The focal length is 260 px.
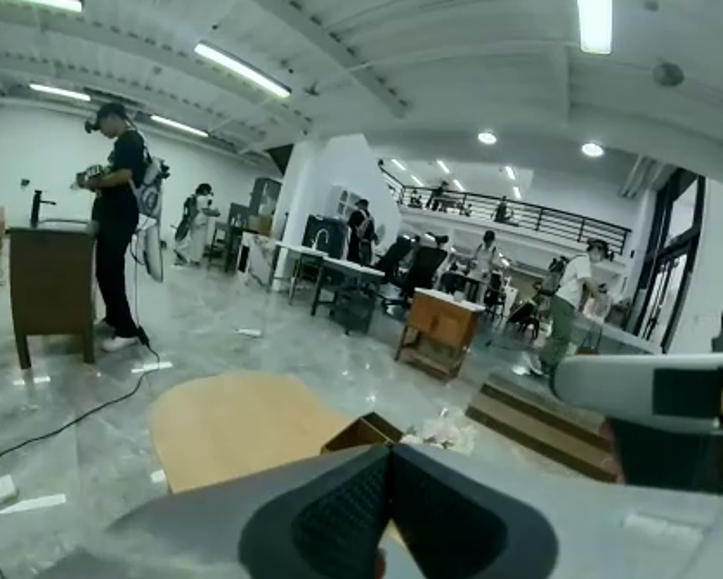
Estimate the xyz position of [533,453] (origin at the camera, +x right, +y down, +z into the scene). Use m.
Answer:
(1.143, 1.092, 1.344)

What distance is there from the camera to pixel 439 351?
243.5 centimetres

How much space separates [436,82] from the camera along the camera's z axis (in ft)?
7.062

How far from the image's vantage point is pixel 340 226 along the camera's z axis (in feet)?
12.699

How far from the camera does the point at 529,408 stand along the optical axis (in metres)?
1.651

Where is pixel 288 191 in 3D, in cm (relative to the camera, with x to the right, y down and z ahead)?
(-123.1, -165.6, 425.9)

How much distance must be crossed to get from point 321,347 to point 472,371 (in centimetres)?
159.2

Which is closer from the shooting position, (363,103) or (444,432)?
(444,432)

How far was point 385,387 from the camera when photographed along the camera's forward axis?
187.8 cm

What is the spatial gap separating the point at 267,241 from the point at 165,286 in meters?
1.544

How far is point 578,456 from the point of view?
3.916ft

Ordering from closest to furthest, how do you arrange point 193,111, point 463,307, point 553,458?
1. point 553,458
2. point 463,307
3. point 193,111

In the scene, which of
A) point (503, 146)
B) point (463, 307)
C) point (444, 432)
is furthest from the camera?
point (503, 146)

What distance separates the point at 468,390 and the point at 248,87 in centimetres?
447.4

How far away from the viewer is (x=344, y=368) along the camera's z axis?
2.016 metres

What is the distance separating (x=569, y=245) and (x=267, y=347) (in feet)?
22.122

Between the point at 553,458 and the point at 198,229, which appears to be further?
the point at 198,229

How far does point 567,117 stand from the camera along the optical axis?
1.580 meters

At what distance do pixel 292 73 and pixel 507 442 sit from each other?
416.6cm

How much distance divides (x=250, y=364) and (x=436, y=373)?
1600mm

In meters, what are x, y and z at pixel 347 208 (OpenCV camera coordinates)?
(-0.286, -1.624, 5.180)

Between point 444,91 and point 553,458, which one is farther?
point 444,91

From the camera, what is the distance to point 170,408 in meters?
0.552
